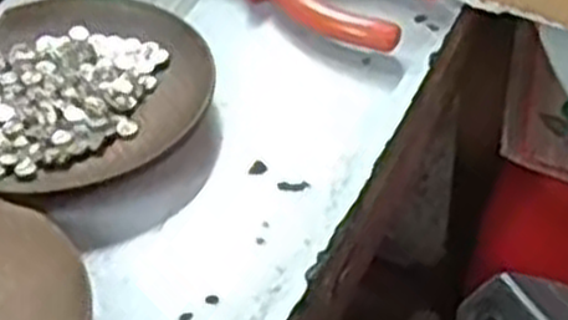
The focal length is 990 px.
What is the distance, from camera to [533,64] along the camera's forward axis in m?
0.505

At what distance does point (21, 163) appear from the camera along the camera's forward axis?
36.2 cm

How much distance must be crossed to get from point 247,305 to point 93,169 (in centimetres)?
8.2

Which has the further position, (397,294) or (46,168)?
(397,294)

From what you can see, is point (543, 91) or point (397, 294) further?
point (397, 294)

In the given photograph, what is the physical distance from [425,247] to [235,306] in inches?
22.50

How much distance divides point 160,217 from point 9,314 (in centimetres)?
6.6

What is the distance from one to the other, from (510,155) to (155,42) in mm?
244

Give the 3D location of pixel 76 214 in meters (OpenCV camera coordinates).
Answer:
(-0.072, 0.019, 0.351)

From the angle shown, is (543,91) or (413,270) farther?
(413,270)

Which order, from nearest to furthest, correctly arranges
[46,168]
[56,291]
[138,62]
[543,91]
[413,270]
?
1. [56,291]
2. [46,168]
3. [138,62]
4. [543,91]
5. [413,270]

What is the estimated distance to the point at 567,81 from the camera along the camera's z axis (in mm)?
495

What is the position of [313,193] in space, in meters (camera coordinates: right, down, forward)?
(0.011, 0.012, 0.358)

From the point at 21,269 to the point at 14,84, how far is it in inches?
3.77

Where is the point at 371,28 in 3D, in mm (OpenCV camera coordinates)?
(36, -55, 412)

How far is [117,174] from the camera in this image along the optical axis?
14.30 inches

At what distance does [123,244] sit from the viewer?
0.346 meters

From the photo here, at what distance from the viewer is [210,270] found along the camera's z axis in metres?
0.335

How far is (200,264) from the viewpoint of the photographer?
33.6cm

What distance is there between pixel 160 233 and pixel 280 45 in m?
0.125

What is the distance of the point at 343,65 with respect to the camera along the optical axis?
0.418 meters

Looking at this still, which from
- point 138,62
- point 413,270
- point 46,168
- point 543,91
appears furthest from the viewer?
point 413,270

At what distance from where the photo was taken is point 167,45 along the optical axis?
0.407 m
